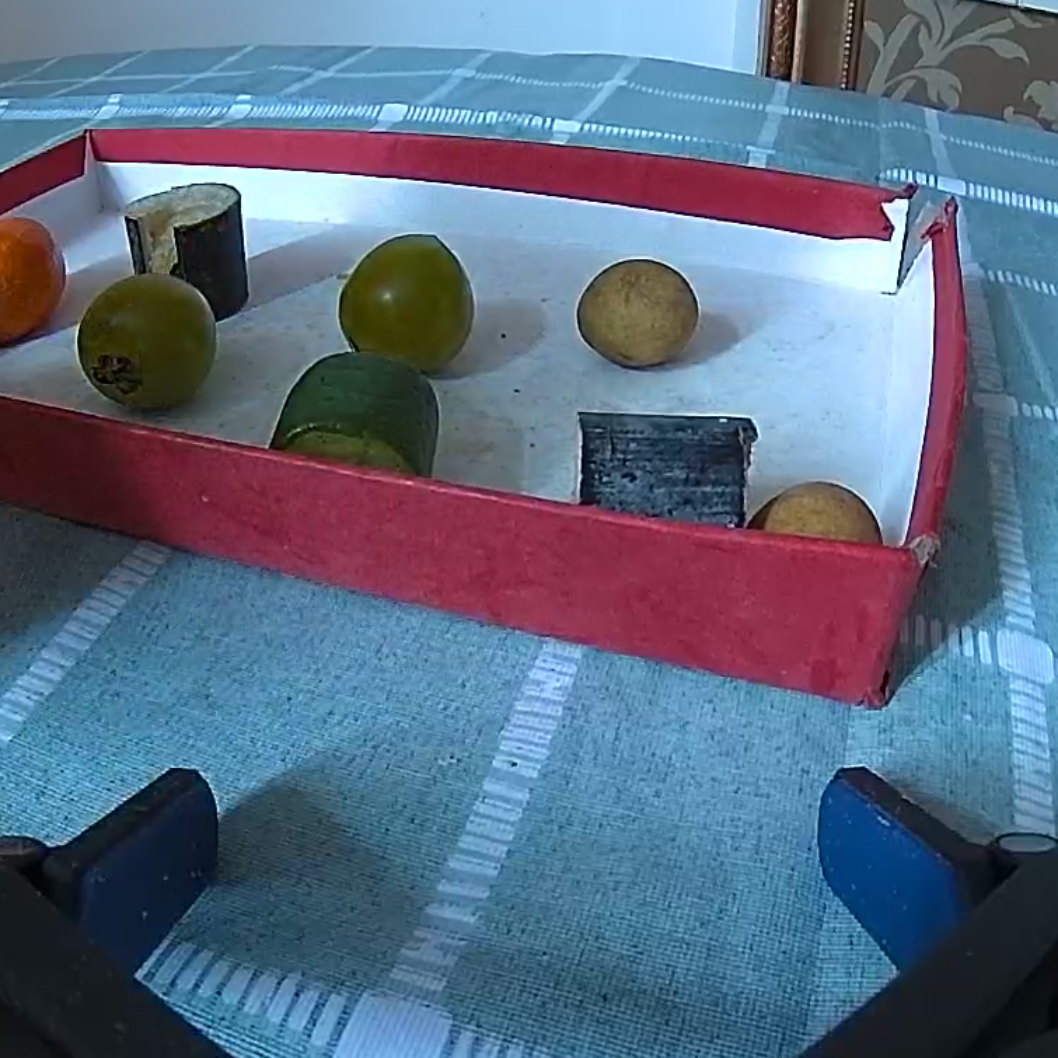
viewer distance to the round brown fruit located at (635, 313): 256 mm
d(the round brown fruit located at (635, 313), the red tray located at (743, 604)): 110 mm
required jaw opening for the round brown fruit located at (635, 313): 29 mm
